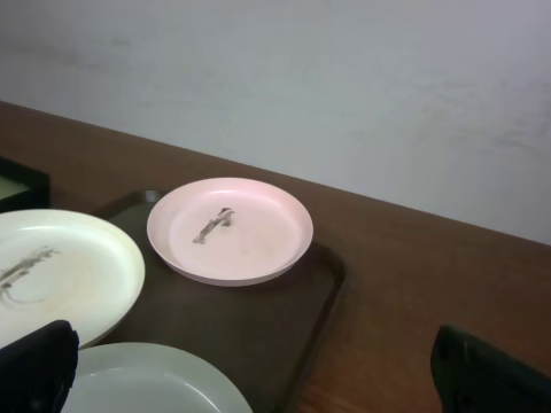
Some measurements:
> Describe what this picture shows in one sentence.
A pink plate and two whitish plates sit on and around a dark tray on a brown wooden table against a pale wall, with black gripper fingers at the edges.
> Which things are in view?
A pink plate, two whitish plates, a dark tray, part of a dark green box-like object, a brown table, a pale wall and black gripper fingers.
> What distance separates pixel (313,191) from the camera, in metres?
0.609 meters
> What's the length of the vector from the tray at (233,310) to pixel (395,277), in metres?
0.195 meters
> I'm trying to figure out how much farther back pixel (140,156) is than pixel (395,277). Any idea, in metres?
0.207 meters
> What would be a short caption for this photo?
Plates and a dark tray on a wooden table
